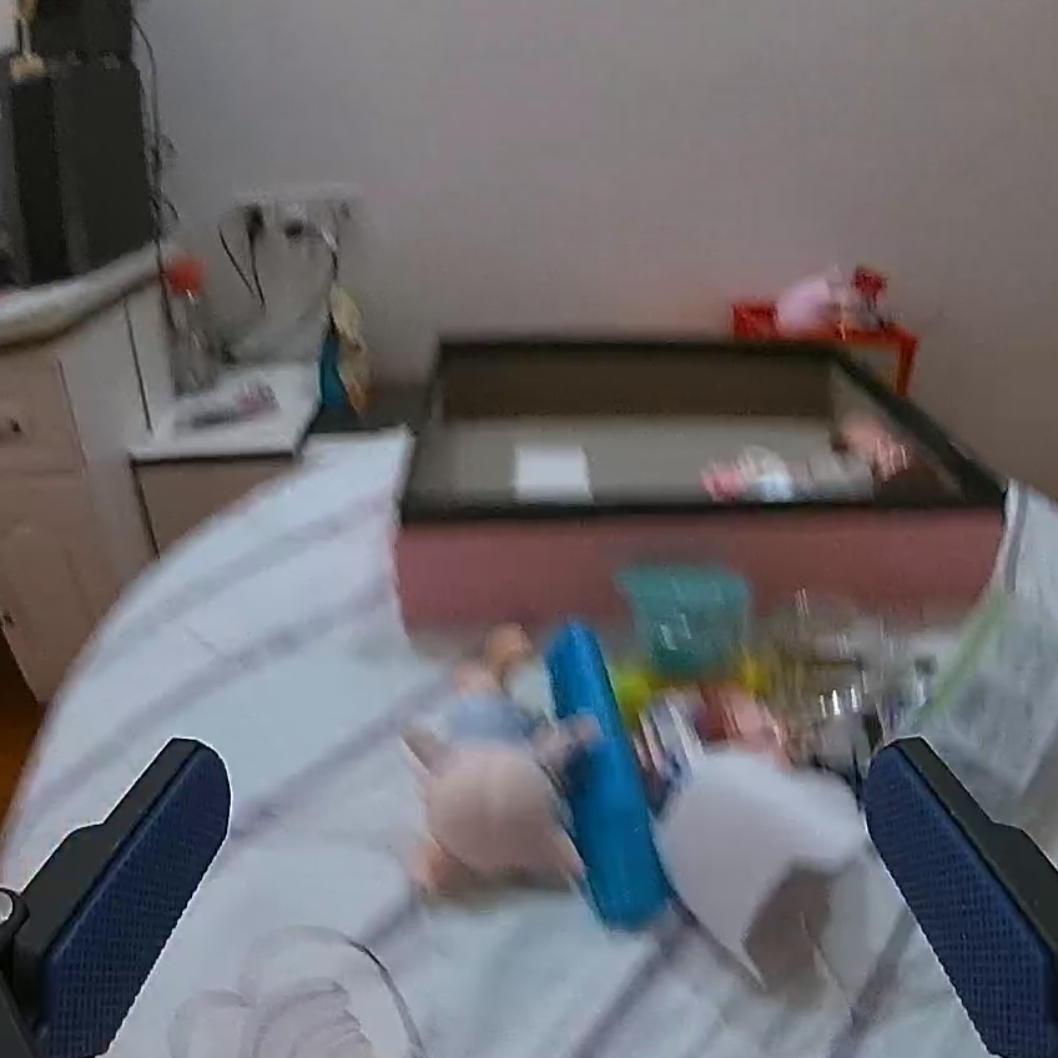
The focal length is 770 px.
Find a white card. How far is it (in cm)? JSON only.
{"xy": [554, 472], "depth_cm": 39.1}
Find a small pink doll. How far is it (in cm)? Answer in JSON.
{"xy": [492, 806], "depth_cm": 20.5}
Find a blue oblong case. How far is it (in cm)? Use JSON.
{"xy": [606, 781], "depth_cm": 22.1}
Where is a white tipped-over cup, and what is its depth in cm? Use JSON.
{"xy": [760, 844], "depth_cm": 17.6}
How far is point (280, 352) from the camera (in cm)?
145.2
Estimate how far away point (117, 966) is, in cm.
6.9
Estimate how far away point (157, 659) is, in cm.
29.2
